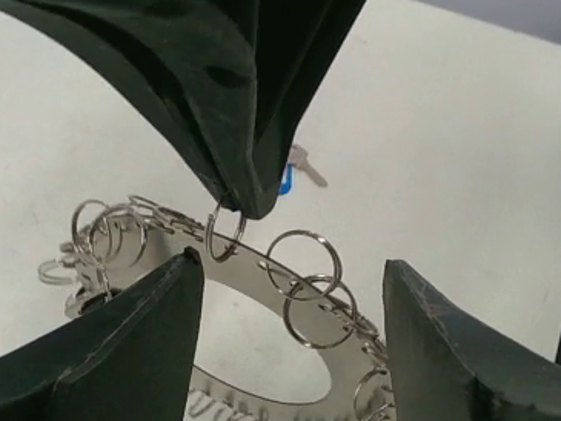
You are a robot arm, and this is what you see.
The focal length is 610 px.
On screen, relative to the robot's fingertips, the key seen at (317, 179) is higher.
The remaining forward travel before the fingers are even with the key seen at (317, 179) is 9.6 in.
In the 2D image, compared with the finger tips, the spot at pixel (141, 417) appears lower.
